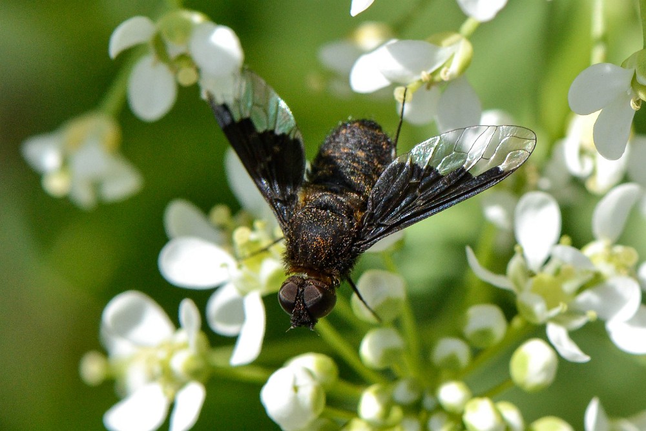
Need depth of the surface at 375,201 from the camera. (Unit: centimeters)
roughly 6.2 centimeters

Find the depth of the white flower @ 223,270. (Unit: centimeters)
roughly 6.7 centimeters

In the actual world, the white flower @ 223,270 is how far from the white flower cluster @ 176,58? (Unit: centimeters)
roughly 1.1 centimeters

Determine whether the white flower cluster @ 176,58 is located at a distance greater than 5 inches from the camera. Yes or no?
no

